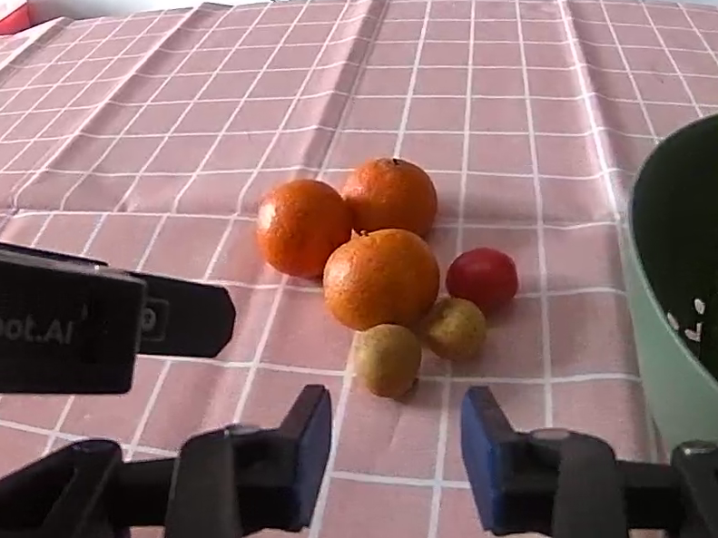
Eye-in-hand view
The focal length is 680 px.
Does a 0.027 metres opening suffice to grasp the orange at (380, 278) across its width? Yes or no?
No
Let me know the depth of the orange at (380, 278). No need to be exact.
0.26 metres
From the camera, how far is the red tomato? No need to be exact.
0.28 metres
